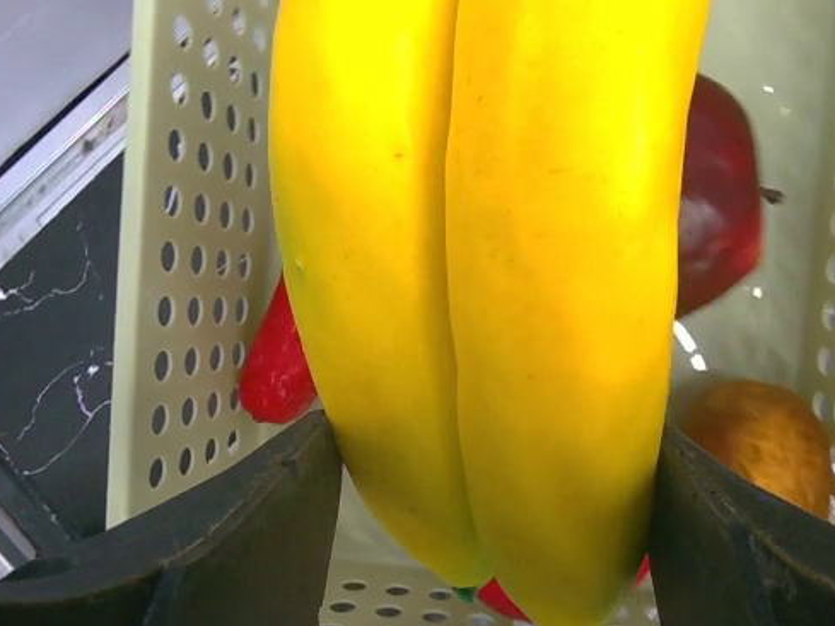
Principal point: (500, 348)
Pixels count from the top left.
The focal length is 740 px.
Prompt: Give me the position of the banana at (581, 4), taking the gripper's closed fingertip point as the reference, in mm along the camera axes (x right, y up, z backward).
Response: (13, 62, 54)

